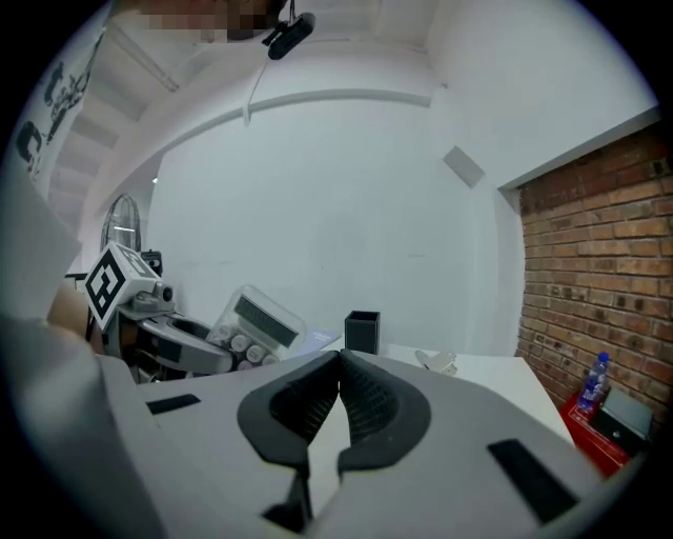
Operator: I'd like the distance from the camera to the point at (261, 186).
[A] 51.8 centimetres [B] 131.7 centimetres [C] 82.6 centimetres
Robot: [C] 82.6 centimetres
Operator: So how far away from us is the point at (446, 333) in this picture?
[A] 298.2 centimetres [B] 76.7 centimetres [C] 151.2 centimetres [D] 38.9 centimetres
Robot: [B] 76.7 centimetres
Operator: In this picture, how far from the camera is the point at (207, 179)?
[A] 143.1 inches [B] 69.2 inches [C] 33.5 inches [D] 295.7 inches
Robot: [C] 33.5 inches
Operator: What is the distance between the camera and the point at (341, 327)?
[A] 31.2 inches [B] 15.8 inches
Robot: [A] 31.2 inches
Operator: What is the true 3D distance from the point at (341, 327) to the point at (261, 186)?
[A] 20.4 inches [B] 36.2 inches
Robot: [B] 36.2 inches
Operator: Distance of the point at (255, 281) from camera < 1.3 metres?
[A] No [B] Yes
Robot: [B] Yes
